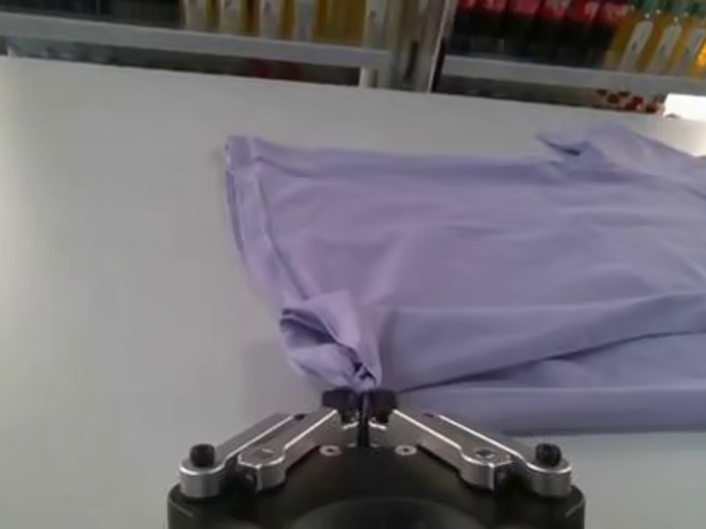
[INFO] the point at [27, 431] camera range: 18 cm
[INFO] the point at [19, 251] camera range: 25 cm
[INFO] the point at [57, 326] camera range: 22 cm
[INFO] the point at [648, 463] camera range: 23 cm
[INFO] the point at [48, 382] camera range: 20 cm
